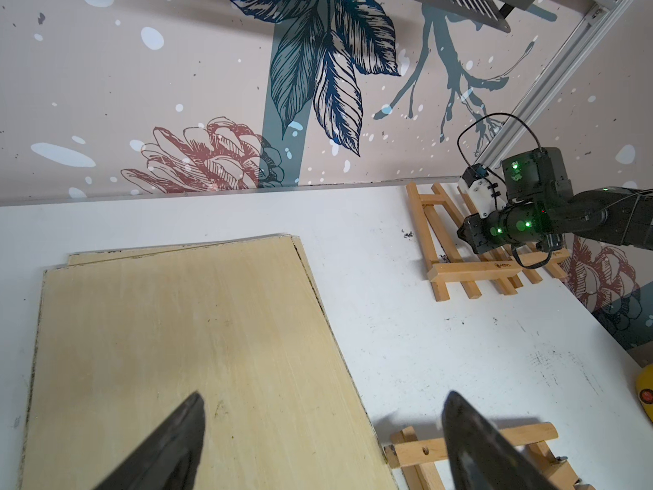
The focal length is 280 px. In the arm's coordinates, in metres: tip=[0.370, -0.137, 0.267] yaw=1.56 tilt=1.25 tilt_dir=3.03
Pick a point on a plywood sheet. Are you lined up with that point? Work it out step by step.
Plywood sheet: pixel (183, 338)
Spot straight below the gripper: (251, 484)
Error right in the picture: about -0.094 m
Error up in the picture: about 0.117 m
Picture right, in the arm's axes = (cos(yaw), sin(yaw)) = (cos(1.56), sin(1.56)) = (0.011, 1.000)
Picture up, in the arm's axes = (-sin(yaw), cos(yaw)) = (-1.000, 0.011)
Move = error right * picture right + error up * picture up = -0.094 * (0.011, 1.000) + 0.117 * (-1.000, 0.011) = (-0.118, -0.093) m
New position = tip + move = (0.370, -0.137) + (-0.118, -0.093) = (0.252, -0.230) m
Length of the move = sqrt((-0.118)^2 + (-0.093)^2) = 0.150 m
Lined up (within 0.02 m)? 0.150 >= 0.02, so no
